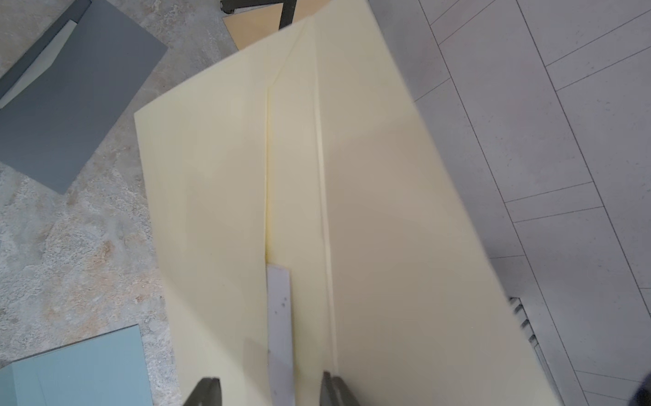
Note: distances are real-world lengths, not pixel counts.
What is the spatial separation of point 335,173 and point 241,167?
4.6 centimetres

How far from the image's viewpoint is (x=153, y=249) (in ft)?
1.039

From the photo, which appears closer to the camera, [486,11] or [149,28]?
[149,28]

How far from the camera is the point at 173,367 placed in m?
0.305

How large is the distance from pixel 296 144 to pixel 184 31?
38.8 centimetres

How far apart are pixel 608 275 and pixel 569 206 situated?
0.111 meters

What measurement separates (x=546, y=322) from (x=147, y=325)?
2.252ft

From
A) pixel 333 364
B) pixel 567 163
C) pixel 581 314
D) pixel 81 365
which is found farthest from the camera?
pixel 581 314

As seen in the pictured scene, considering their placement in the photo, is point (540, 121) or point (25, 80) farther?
point (540, 121)

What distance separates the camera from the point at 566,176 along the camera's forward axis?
1.798 feet

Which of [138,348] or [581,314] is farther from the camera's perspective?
[581,314]

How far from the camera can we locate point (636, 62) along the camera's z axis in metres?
0.463

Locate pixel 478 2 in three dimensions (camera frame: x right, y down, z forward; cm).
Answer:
(23.5, -29.9, 55.2)

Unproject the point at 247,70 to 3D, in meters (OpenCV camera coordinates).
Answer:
(-0.032, -0.049, 0.121)

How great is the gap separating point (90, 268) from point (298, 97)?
306mm

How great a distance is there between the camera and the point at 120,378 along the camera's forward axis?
275 millimetres

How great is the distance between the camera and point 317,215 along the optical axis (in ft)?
0.328

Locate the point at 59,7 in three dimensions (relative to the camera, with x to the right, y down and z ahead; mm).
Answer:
(-302, -210, 308)

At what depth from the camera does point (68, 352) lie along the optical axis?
25.5 cm

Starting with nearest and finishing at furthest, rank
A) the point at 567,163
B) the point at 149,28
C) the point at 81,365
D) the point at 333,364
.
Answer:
the point at 333,364 → the point at 81,365 → the point at 149,28 → the point at 567,163

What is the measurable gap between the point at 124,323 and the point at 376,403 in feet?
1.004

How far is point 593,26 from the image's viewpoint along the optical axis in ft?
1.565

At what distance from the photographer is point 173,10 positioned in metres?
0.387
